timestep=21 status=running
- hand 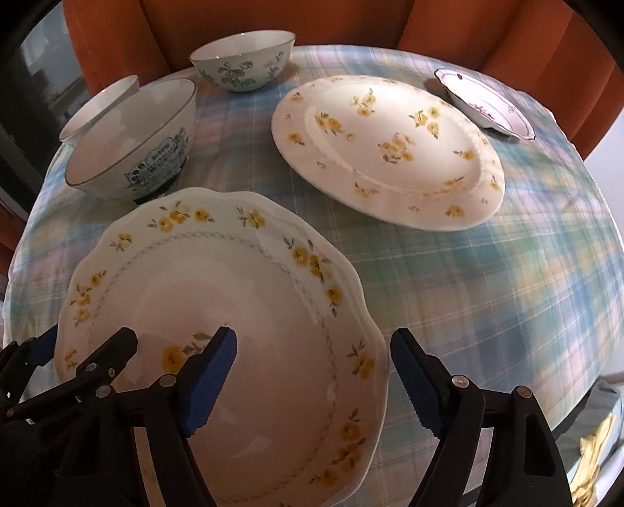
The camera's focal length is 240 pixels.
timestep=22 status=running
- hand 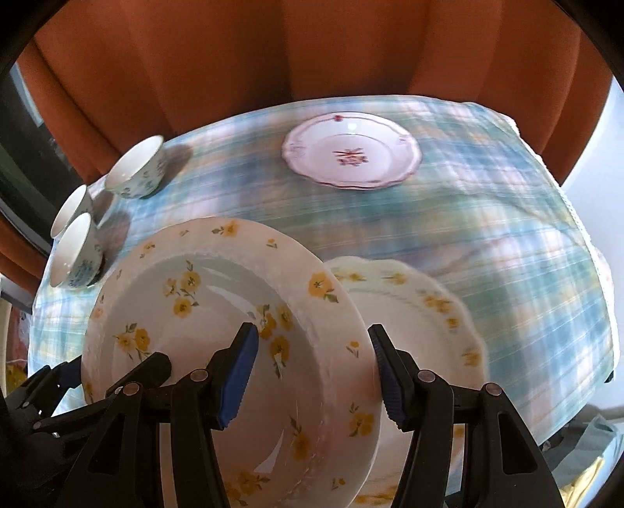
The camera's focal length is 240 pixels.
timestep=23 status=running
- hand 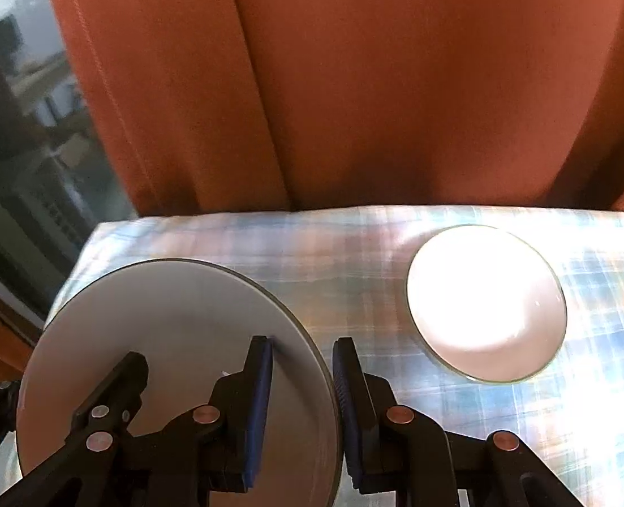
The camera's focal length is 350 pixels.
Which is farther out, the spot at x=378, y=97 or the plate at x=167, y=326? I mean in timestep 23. The spot at x=378, y=97.
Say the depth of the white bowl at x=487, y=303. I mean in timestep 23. 26.8 cm.
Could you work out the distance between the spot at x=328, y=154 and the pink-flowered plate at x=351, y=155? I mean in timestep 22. 3.1 cm.
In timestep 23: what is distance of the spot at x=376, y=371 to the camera 25.1 cm.
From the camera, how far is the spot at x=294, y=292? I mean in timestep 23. 29.7 cm.
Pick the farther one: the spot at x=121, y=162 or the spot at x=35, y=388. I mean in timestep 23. The spot at x=121, y=162.
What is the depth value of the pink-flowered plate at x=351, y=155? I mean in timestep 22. 29.0 cm.
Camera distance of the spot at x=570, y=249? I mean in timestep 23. 30.5 cm.
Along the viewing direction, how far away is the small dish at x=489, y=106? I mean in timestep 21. 26.4 cm.
